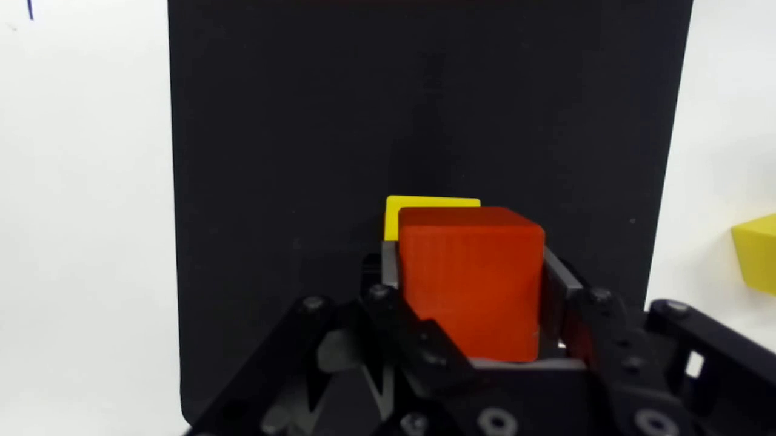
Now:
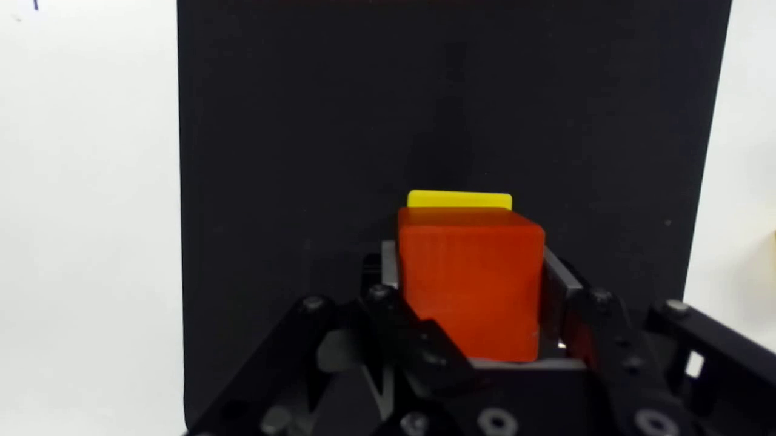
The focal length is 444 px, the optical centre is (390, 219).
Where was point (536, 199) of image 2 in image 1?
[508, 200]
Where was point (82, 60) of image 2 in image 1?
[76, 70]
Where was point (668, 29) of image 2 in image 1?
[631, 40]
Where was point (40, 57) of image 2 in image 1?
[36, 66]
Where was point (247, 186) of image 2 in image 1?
[236, 189]
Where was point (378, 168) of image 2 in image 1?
[361, 172]
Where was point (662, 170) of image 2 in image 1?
[627, 172]
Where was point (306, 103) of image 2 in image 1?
[292, 111]
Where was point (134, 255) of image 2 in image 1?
[129, 256]
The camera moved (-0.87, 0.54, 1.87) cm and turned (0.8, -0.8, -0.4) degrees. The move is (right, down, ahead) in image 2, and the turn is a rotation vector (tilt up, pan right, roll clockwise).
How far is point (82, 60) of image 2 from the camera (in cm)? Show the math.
In image 1: (76, 70)
Lens distortion: small
With the camera's turn undone = (76, 70) rotated by (-0.8, 0.8, 0.4) degrees = (88, 76)
Shift in y = 76 - 60 = 16 px
Pixels from centre = 76 - 219 = -143 px
Depth = (focal length · move down - pixels from centre · move ahead) / shift = (444 · 0.54 - (-143) · 1.87) / 16 = (239.76 - (-267.41)) / 16 = 507.17 / 16 = 31.7 cm
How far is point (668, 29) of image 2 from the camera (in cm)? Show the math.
In image 1: (631, 40)
Lens distortion: small
With the camera's turn undone = (631, 40) rotated by (-0.8, 0.8, 0.4) degrees = (639, 48)
Shift in x = 639 - 668 = -29 px
Pixels from centre = 639 - 390 = 249 px
Depth = (focal length · move right - pixels from centre · move ahead) / shift = (444 · (-0.87) - 249 · 1.87) / (-29) = (-386.28 - 465.63) / (-29) = -851.91 / (-29) = 29.4 cm
